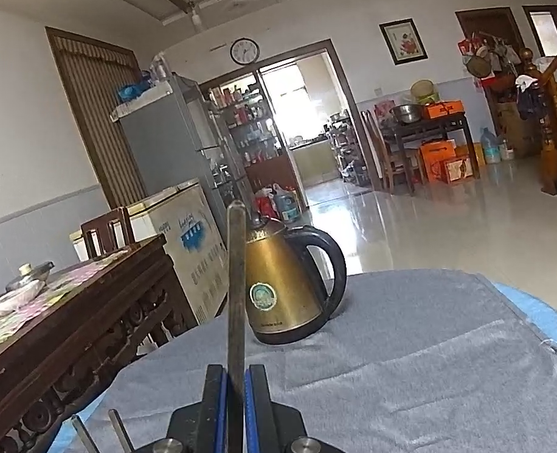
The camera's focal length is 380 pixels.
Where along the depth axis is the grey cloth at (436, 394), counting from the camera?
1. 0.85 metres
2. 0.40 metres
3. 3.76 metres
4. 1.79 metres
2
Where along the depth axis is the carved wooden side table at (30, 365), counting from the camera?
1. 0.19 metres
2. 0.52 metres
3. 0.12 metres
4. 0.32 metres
2
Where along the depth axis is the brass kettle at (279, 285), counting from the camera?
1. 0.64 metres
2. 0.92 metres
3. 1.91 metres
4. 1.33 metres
1
